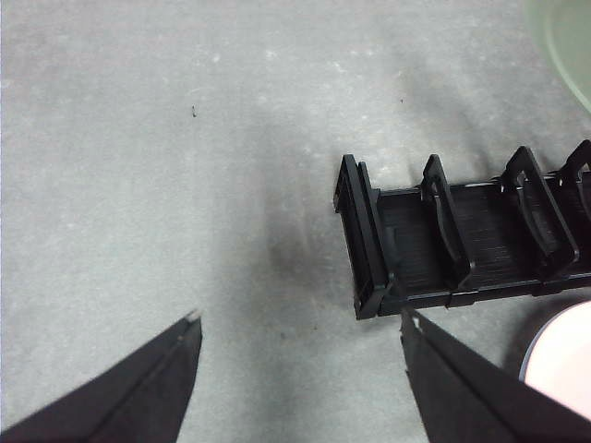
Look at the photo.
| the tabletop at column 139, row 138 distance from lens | 45.1 cm |
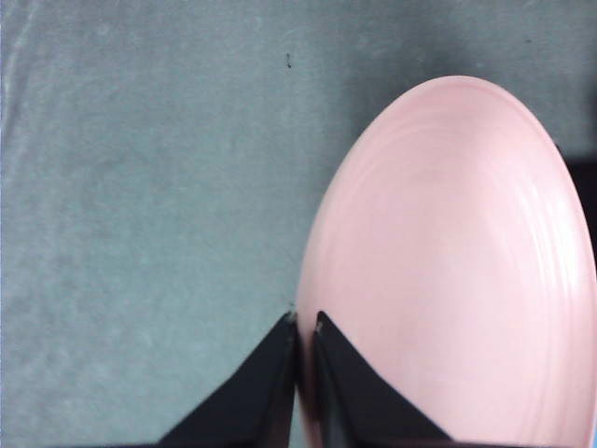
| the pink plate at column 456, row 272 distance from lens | 16.1 cm |
